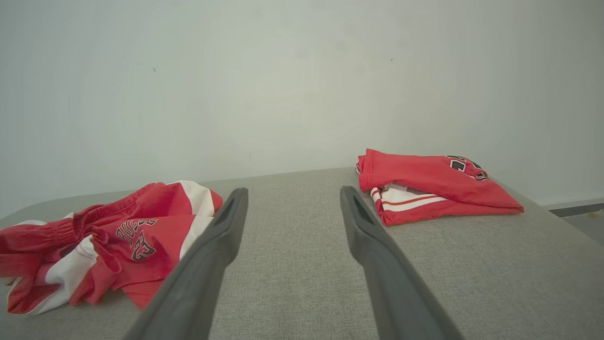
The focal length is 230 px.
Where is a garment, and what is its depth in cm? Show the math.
Position in the image: (422, 187)
Edges: (359, 185), (512, 198)
Apparent size = sqrt((512 - 359)**2 + (198 - 185)**2) = 154 px
Real size ~ 20.8 cm
Depth = focal length * real size / apparent size = 230 * 20.8 / 154 = 31.1 cm
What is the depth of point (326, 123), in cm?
59.9
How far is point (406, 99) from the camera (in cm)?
57.4
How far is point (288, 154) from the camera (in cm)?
63.5
